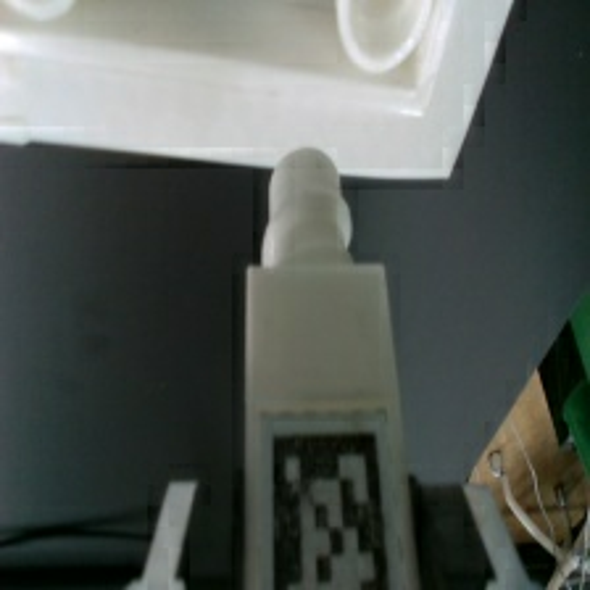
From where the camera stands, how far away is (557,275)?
0.889 feet

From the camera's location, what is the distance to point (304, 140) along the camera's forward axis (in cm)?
16.6

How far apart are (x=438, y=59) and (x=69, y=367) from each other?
0.799ft

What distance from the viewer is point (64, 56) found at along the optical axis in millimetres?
144

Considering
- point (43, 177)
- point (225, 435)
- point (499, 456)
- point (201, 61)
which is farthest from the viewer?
point (499, 456)

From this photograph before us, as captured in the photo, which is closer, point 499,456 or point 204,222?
point 204,222

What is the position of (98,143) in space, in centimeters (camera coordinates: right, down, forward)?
(-7.6, -3.1, 15.9)

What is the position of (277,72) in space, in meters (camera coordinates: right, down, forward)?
(-0.008, -0.045, 0.152)

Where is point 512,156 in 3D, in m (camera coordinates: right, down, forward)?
(0.112, -0.040, 0.220)

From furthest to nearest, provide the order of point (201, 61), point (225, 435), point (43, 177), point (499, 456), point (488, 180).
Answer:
point (499, 456) > point (225, 435) > point (488, 180) > point (43, 177) > point (201, 61)

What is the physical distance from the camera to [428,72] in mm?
158

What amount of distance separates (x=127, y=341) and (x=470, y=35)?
0.215 metres

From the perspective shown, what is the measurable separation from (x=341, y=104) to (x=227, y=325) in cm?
13.2

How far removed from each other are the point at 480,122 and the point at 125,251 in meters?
0.190

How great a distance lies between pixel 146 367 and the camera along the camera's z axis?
27.8 centimetres

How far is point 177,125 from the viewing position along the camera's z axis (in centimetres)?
15.9

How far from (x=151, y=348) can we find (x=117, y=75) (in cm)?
14.2

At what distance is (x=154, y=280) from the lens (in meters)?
0.240

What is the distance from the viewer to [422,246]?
246mm

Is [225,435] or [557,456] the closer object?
[225,435]

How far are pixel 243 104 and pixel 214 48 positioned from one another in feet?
0.050

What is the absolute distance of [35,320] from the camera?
24.7 centimetres

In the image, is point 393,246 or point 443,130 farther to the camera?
point 393,246
